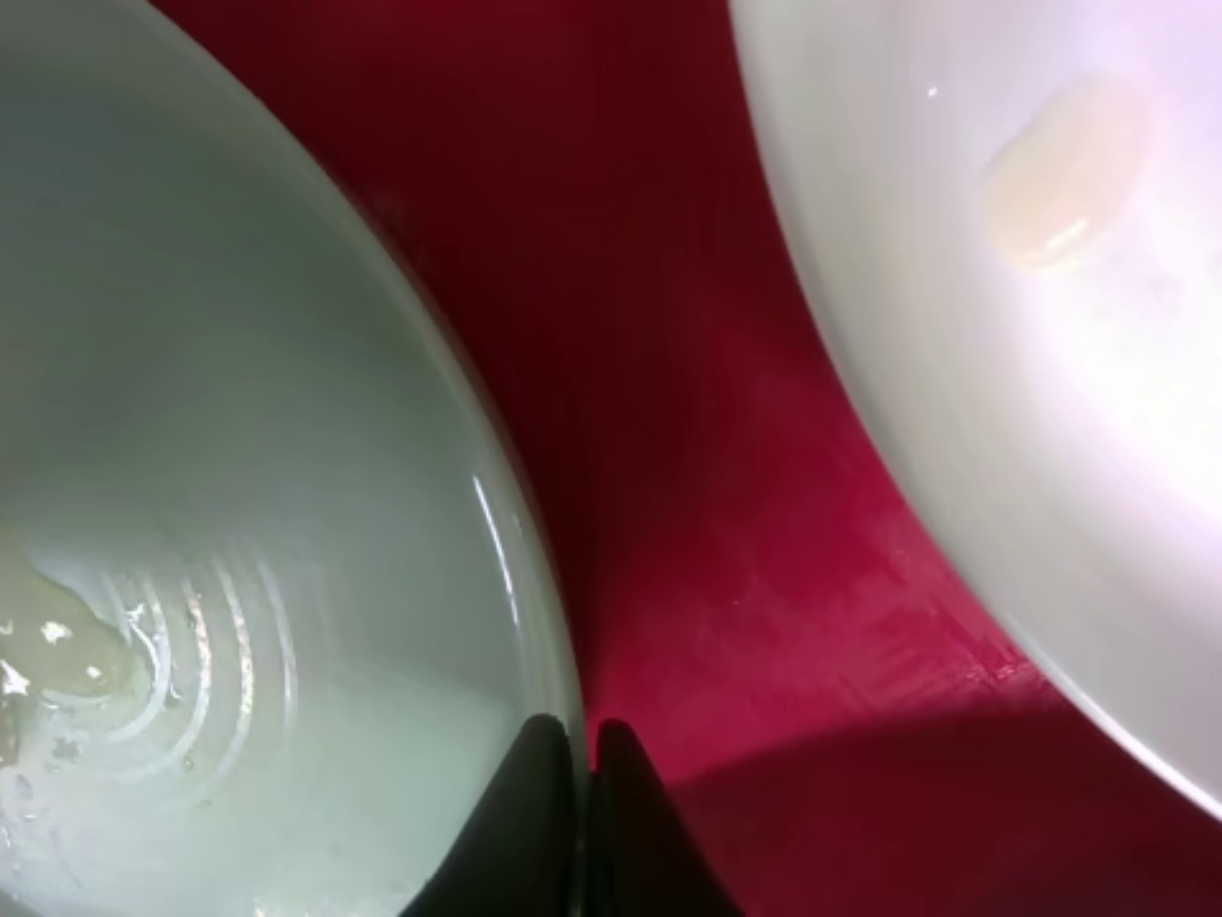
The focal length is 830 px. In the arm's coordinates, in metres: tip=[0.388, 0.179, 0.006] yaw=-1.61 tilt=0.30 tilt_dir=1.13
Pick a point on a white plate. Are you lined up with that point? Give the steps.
White plate: pixel (1129, 406)
Where the gripper would land: (601, 698)
Offset right in the picture ≈ 0.048 m
Offset up in the picture ≈ 0.045 m
Picture right, in the arm's axes = (cos(yaw), sin(yaw)) = (cos(-1.61), sin(-1.61)) = (-0.039, -0.999)
Picture up, in the arm's axes = (-sin(yaw), cos(yaw)) = (0.999, -0.039)
Move = offset right × picture right + offset up × picture up = 0.048 × (-0.039, -0.999) + 0.045 × (0.999, -0.039) = (0.043, -0.050) m
Target = tip + move = (0.388, 0.179) + (0.043, -0.050) = (0.431, 0.129) m
Length of the move = √(0.043² + (-0.050)²) = 0.066 m
Lined up (within 0.02 m)? 0.066 ≥ 0.02, so no
